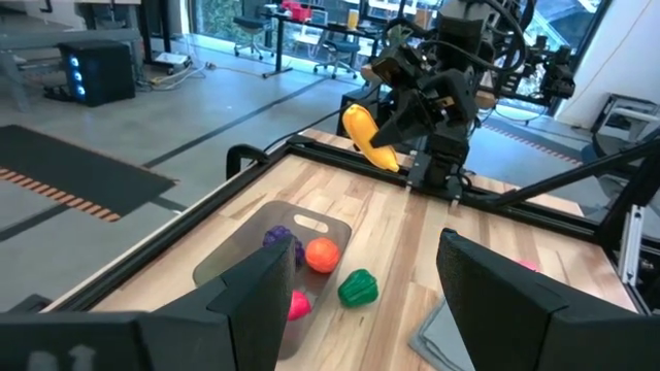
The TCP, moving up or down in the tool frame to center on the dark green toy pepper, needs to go 9 inches down.
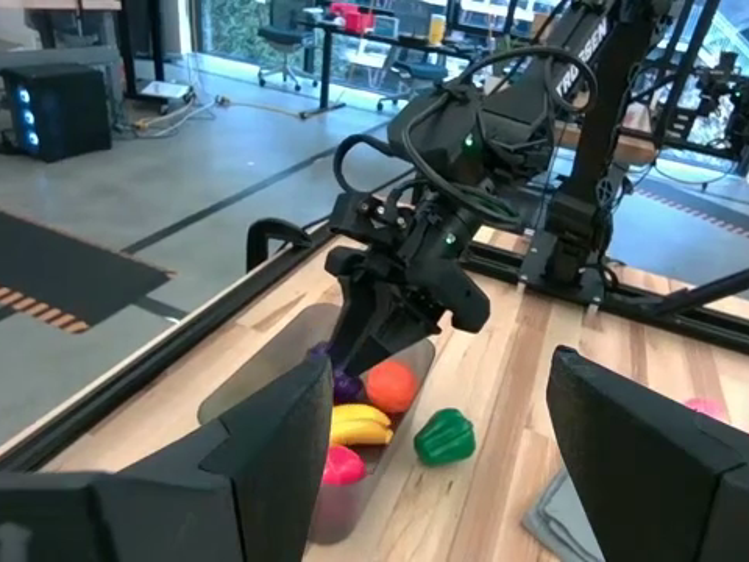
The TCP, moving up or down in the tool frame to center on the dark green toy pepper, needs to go 9 inches down.
